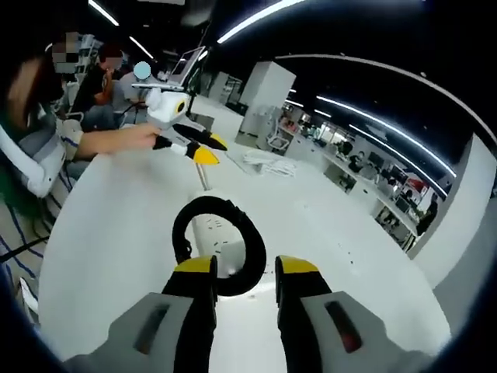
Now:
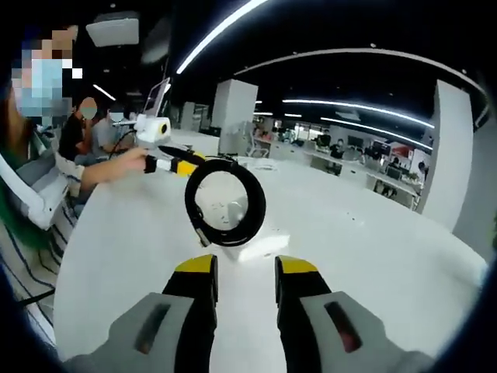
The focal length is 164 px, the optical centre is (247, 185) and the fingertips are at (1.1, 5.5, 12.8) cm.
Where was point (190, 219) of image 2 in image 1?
[175, 255]
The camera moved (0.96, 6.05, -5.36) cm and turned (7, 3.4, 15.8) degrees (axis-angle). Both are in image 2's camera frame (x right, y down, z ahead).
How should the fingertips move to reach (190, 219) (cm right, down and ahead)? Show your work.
Same point in image 1: (175, 255)
Lens distortion: too large to triangulate
Estimated depth ≈ 18.3 cm
Right of the camera ≈ -6.7 cm
Down from the camera ≈ 4.1 cm
From the fingertips = (right, down, depth) − fingertips = (-6.7, 4.1, 18.3) − (1.1, 5.5, 12.8) = (-7.8, -1.4, 5.5) cm
If I closed now, would that point be between the fingertips? no
